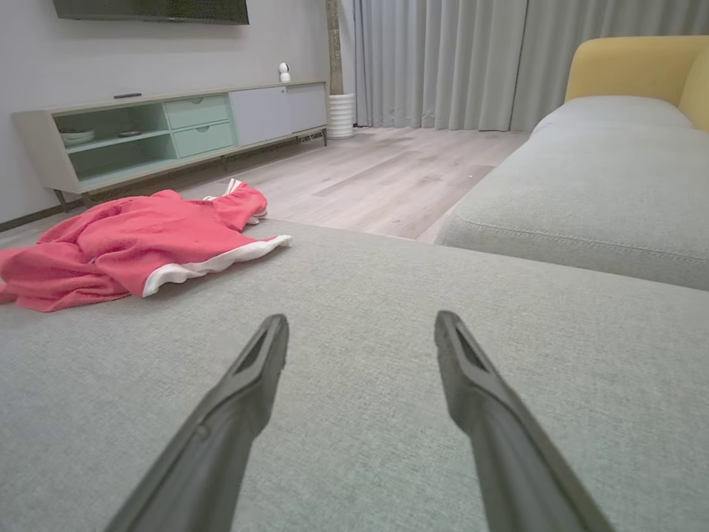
Depth estimate for the surface at (451, 118), please. I need it in meters. Number only.
3.70

Does the surface at (52, 421) appear closer to the camera than the surface at (408, 468) in this picture? Reply YES or NO.
NO

Checking: how far is the surface at (611, 278) from my camera right now? I need it in meters. Number only.
0.34

Give me the depth of the surface at (2, 30). I need it in meters. Number only.
1.63

Does the surface at (583, 81) sit beyond the 1.7 meters mark from the camera? Reply YES or NO.
YES

How far is the surface at (583, 81) to the surface at (451, 118)? I need it in meters. Number only.
1.47

Compute the depth of the surface at (7, 194) in camera coordinates. I need it in meters. Number only.
1.76

